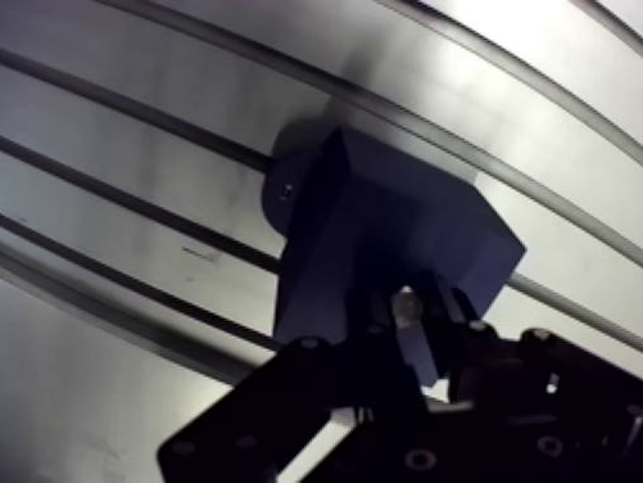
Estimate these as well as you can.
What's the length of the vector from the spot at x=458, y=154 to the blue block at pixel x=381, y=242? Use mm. Around 92 millimetres, point to point.
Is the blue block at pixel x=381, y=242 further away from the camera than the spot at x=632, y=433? yes
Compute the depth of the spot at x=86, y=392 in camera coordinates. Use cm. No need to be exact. The camera is 30 centimetres from the spot at x=86, y=392.
